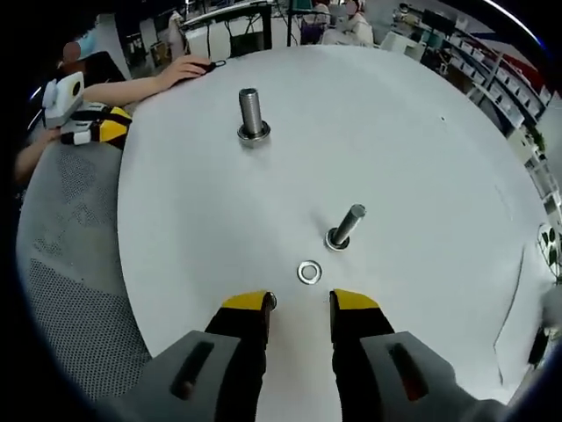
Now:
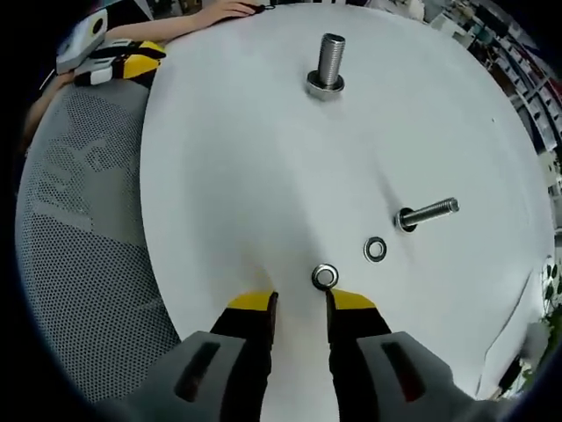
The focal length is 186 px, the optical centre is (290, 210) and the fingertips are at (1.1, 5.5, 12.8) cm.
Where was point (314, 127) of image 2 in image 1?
[245, 173]
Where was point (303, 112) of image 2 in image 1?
[236, 161]
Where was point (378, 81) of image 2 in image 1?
[308, 117]
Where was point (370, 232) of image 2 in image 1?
[301, 256]
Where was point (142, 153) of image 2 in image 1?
[118, 207]
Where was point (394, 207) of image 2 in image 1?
[324, 229]
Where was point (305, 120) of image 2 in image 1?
[238, 168]
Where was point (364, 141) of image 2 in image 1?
[291, 176]
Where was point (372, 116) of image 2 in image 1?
[299, 151]
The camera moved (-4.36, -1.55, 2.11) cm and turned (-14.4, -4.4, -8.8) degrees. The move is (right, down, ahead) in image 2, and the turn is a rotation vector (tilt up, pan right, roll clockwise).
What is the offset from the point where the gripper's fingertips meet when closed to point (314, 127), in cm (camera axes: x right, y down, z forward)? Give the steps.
Match in image 1: (245, 173)
Lens distortion: too large to triangulate
Estimated depth ≈ 15.1 cm
Right of the camera ≈ 2.1 cm
Down from the camera ≈ -7.2 cm
Offset = (right, down, depth) − fingertips = (2.1, -7.2, 15.1) − (1.1, 5.5, 12.8) = (1.0, -12.7, 2.3) cm
Is that point where the fingertips would close? no
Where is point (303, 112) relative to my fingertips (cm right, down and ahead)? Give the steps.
Match in image 1: (236, 161)
Lens distortion: too large to triangulate
Estimated depth ≈ 15.5 cm
Right of the camera ≈ 1.2 cm
Down from the camera ≈ -9.1 cm
Offset = (right, down, depth) − fingertips = (1.2, -9.1, 15.5) − (1.1, 5.5, 12.8) = (0.1, -14.6, 2.7) cm
Is that point where the fingertips would close? no
